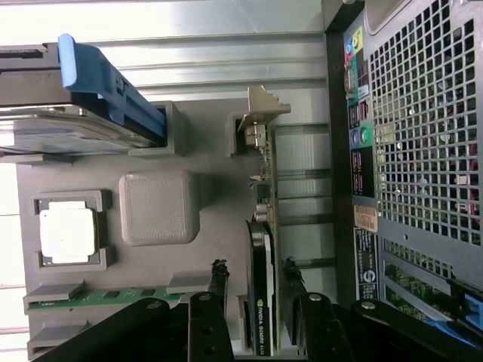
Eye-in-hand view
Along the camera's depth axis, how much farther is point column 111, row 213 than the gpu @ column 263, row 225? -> It's 6.7 centimetres deeper.
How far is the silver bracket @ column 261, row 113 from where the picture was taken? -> Approximately 13.3 centimetres.
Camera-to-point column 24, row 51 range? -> Estimated at 10.0 centimetres.
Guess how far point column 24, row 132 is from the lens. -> It's about 13.3 centimetres away.
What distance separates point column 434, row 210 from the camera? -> Depth: 14.6 centimetres.
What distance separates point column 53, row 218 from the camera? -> About 23.1 centimetres.
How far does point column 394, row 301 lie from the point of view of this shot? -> I'd estimate 22.1 centimetres.
